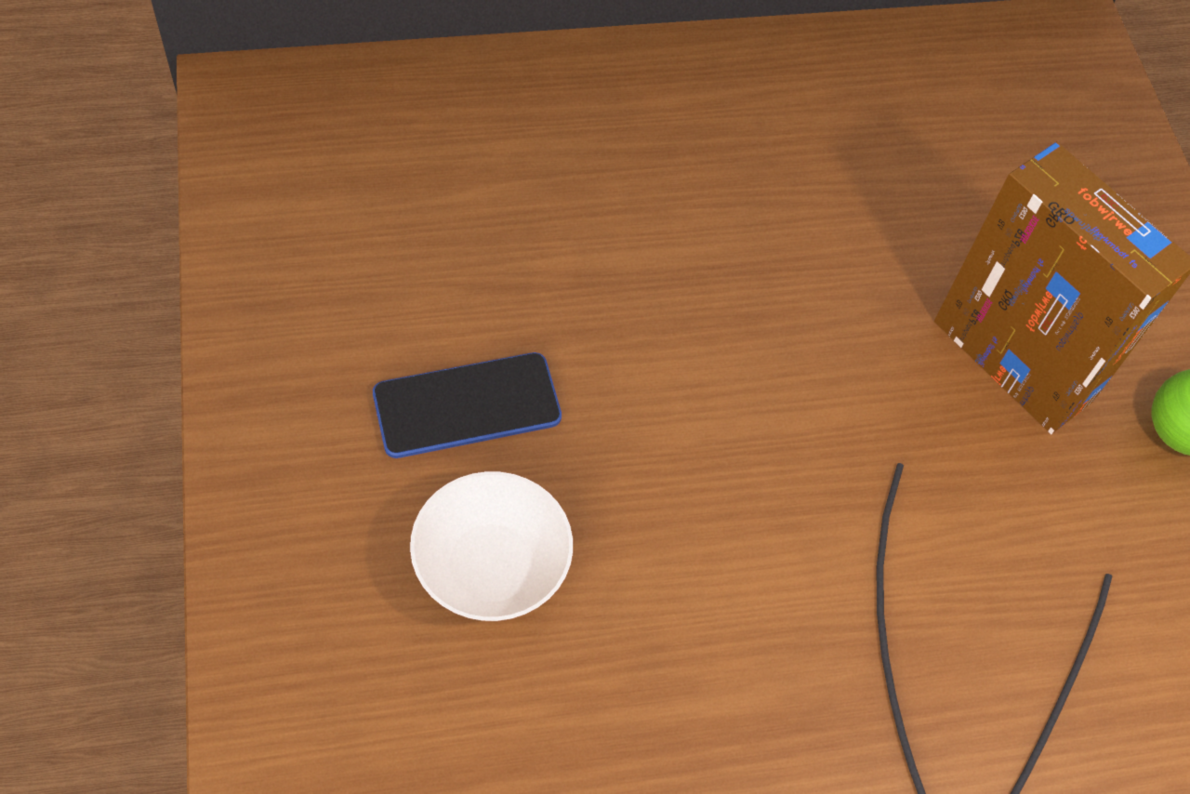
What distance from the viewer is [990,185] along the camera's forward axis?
142.1cm

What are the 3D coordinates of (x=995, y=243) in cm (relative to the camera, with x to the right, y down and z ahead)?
(34.2, -13.2, 120.0)

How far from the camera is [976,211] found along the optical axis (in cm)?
140.2

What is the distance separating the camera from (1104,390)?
1.306 meters

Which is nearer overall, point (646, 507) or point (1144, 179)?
point (646, 507)

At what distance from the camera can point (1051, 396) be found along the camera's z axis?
1247 mm

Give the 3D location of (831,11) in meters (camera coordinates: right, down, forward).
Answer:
(0.257, -0.419, 1.528)

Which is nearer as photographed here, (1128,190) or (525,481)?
(525,481)

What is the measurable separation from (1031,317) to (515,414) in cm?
45.6

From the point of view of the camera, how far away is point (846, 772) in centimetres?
110.9

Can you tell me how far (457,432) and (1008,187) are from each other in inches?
19.97

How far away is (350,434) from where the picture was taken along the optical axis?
4.028ft

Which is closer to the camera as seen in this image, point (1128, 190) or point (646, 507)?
point (646, 507)

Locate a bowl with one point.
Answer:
(491,546)

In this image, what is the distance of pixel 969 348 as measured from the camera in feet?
4.291

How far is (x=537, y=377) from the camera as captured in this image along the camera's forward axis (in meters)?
1.261

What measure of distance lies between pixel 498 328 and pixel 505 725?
372 millimetres

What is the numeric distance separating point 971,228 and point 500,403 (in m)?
0.510
